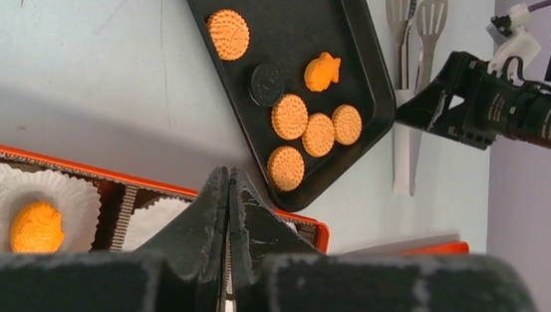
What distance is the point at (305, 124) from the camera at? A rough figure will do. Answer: Approx. 0.47 metres.
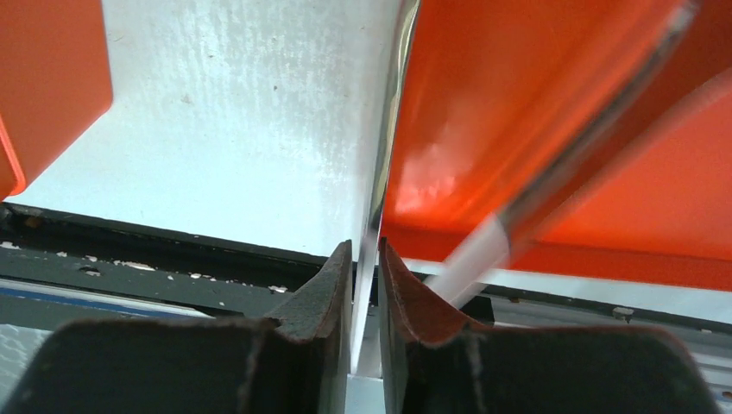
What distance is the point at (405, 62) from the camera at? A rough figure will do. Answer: Approx. 0.13 metres.
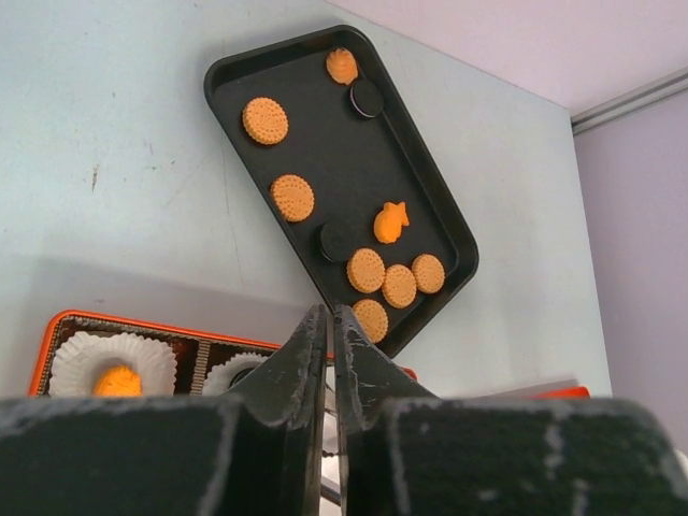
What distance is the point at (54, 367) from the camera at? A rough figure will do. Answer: Approx. 0.32 metres.
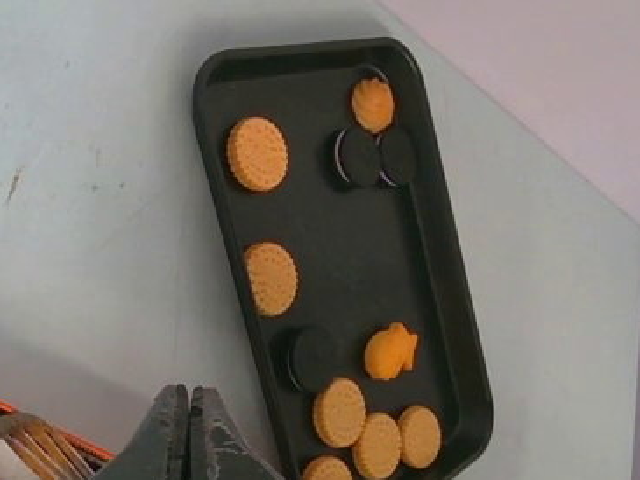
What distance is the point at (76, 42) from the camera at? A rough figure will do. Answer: Approx. 0.42 metres.
